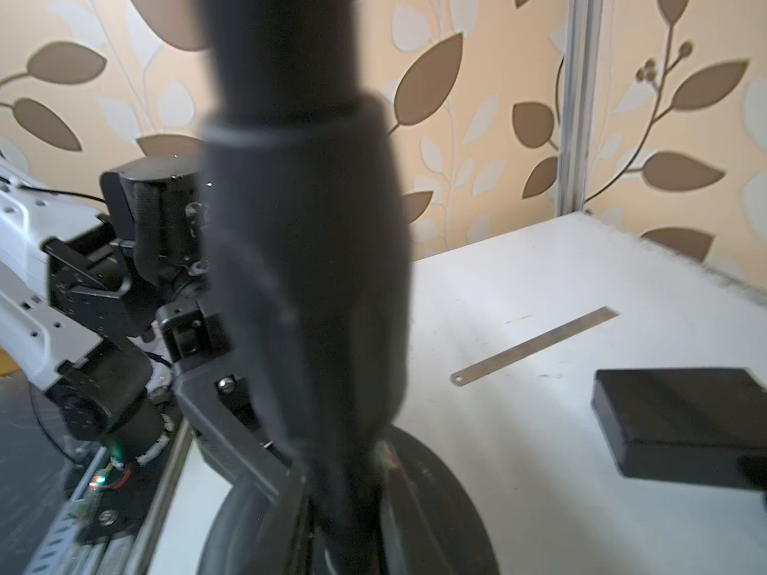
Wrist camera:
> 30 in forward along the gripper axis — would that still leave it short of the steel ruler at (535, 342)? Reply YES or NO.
NO.
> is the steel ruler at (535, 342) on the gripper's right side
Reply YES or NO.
YES.
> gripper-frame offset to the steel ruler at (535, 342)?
It's 23.5 cm to the right, 15.0 cm down and 26.0 cm forward in the gripper's frame.
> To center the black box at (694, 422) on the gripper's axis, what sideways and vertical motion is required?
Aligning the claw with the black box at (694, 422) in the end effector's frame takes 26.0 cm to the right and 10.5 cm down.
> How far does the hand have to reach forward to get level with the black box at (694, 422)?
10.8 cm more.
